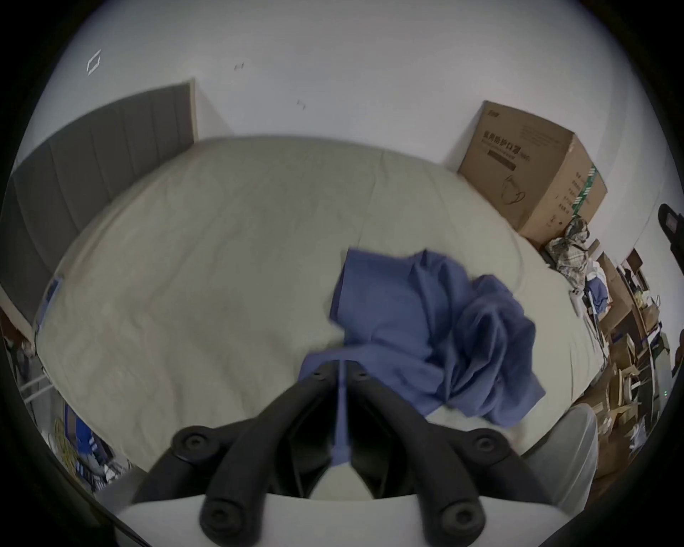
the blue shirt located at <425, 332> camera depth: 9.2 inches
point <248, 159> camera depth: 21.1 inches
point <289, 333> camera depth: 8.5 inches
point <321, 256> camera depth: 11.9 inches
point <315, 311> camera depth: 9.5 inches
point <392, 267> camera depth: 11.3 inches
